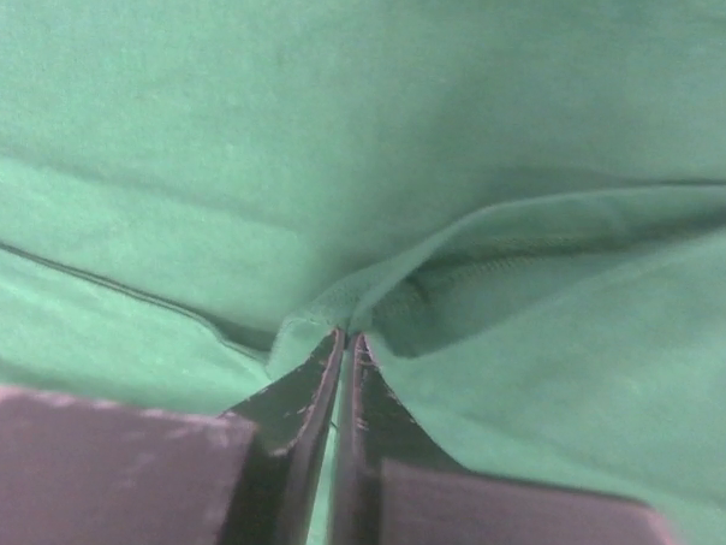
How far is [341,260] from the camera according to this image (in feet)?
0.622

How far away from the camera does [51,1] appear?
0.588ft

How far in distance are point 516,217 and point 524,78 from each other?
45 mm

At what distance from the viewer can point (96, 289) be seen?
227mm

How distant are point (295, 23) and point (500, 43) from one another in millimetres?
70

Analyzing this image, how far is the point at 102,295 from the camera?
227 mm

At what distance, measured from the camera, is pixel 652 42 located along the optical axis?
0.140 meters

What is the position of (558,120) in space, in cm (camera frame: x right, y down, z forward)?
(6.4, -5.0, 15.3)

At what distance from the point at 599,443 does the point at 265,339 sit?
5.75 inches

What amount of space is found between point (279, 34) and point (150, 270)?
0.118m

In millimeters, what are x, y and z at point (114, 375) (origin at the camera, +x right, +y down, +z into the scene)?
(-131, 55, 245)

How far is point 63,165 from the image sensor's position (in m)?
0.204

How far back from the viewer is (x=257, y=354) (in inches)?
8.27

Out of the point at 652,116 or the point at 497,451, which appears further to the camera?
the point at 497,451

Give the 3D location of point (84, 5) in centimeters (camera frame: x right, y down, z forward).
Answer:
(-10.6, -10.2, 17.8)

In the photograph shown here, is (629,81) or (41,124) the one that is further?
(41,124)

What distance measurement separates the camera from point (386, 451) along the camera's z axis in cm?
7.1

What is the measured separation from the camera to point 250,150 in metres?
0.184

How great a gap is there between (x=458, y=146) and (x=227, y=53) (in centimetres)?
9.2

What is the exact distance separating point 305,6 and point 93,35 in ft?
0.298
